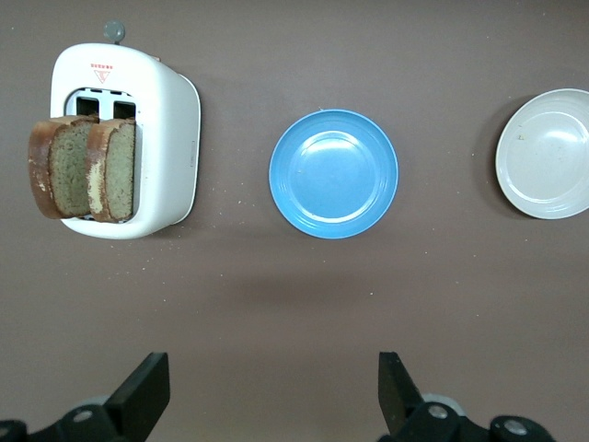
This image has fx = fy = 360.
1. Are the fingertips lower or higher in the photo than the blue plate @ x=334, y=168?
lower
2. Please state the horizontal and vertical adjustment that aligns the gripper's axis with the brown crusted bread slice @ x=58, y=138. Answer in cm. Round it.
22 to the left, then 13 up
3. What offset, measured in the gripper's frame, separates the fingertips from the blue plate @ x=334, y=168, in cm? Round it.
7 to the right, then 12 up, then 41 forward
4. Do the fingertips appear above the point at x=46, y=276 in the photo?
no
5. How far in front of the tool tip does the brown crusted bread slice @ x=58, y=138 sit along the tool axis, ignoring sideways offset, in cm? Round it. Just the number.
19
